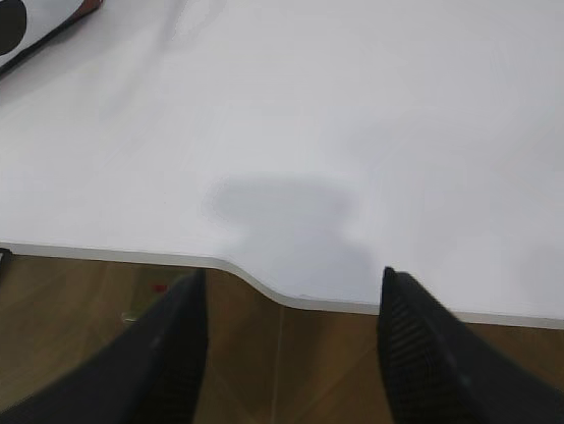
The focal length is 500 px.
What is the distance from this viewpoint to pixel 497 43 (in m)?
0.460

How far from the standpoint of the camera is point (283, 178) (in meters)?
0.377

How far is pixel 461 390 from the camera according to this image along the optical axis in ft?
0.237

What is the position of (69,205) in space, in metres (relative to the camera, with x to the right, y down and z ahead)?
(-0.152, -0.005, 0.364)

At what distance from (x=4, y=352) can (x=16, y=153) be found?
970mm

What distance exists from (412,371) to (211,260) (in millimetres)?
260

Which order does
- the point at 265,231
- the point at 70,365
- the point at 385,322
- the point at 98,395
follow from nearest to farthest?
the point at 98,395, the point at 385,322, the point at 265,231, the point at 70,365

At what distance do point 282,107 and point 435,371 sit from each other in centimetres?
35.3

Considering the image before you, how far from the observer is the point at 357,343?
1.211 m

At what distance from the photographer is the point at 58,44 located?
0.453 metres

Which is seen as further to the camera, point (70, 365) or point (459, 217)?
point (70, 365)

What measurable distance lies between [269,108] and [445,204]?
16.2 centimetres

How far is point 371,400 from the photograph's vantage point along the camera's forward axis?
3.754ft

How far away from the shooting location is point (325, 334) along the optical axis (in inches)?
48.14

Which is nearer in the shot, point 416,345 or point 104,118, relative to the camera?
point 416,345

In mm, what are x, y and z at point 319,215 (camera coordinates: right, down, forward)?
(27, 3, 361)

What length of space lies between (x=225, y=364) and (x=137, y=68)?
2.893ft

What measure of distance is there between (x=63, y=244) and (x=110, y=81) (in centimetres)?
15.7

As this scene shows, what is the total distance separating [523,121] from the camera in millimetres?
410

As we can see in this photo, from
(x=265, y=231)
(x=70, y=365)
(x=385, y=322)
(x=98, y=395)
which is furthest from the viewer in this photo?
(x=70, y=365)

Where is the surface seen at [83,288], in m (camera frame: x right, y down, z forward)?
(-0.491, 0.191, 1.269)

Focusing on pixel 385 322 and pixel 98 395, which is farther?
pixel 385 322

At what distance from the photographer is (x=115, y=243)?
348mm
